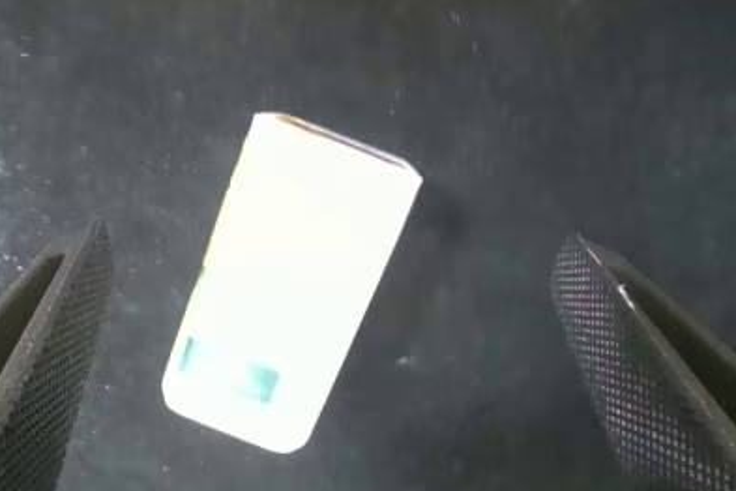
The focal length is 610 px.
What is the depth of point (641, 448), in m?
0.096
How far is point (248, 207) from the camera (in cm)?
14.4
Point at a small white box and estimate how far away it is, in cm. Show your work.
Pixel: (321, 192)
Edges: (224, 432), (342, 138)
Apparent size = √((342 - 224)² + (432 - 138)²) = 317 px
Real size ≈ 8.0 cm
Depth = focal length × real size / apparent size = 610 × 8.0 / 317 = 15.4 cm
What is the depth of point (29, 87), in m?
0.180
